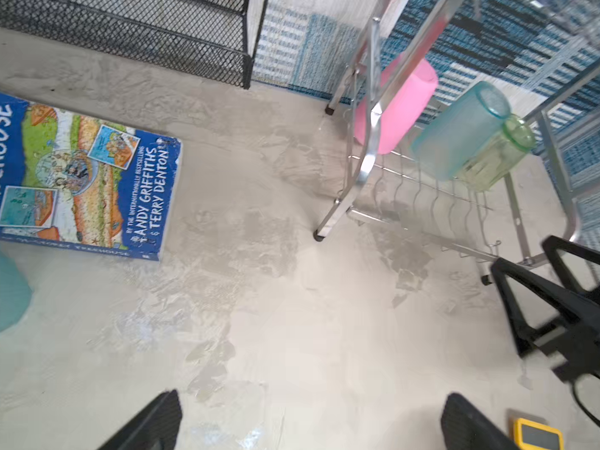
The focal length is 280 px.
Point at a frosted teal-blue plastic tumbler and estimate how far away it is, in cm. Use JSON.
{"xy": [460, 131], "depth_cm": 38.3}
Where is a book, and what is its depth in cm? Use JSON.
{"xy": [56, 177], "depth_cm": 27.9}
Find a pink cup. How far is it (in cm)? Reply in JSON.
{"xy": [404, 110], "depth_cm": 36.1}
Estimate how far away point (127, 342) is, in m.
0.275
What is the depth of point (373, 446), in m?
0.324
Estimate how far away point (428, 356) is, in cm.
39.2
